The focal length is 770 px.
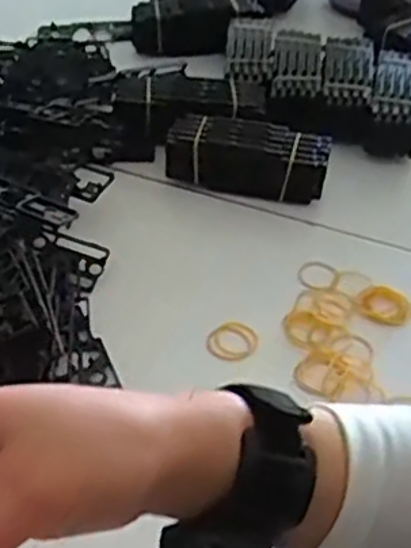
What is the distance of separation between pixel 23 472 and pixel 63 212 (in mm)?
338

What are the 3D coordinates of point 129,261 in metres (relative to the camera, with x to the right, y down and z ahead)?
(-0.061, -0.010, 0.616)

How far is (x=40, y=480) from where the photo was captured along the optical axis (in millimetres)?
240

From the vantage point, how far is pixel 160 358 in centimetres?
62.8

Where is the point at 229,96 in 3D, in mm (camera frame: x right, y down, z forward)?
(20, -152, 693)

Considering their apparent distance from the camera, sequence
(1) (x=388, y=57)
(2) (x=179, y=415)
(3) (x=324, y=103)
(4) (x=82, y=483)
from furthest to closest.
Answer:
(1) (x=388, y=57), (3) (x=324, y=103), (2) (x=179, y=415), (4) (x=82, y=483)

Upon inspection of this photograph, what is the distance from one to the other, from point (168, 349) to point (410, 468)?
0.328 metres

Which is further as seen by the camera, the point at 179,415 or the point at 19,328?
the point at 19,328

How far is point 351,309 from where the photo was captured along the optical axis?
55.3 cm

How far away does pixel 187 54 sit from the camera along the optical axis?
0.804 m

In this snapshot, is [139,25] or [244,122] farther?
[139,25]

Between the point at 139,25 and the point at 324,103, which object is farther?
the point at 139,25

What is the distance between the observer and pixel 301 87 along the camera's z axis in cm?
70.7

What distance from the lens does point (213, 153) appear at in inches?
25.07

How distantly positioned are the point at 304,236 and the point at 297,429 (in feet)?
1.144

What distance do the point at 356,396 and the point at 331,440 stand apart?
0.619 ft

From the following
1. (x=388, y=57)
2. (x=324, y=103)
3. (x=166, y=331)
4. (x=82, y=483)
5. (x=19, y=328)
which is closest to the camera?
(x=82, y=483)

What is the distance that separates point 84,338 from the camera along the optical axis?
1.699 feet

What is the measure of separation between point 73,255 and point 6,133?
15.8 cm

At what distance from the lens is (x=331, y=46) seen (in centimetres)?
77.1

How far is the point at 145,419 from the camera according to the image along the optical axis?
0.880 ft

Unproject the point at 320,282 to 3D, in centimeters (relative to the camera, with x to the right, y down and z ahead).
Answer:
(8.4, 0.8, 57.5)

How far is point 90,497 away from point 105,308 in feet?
1.267
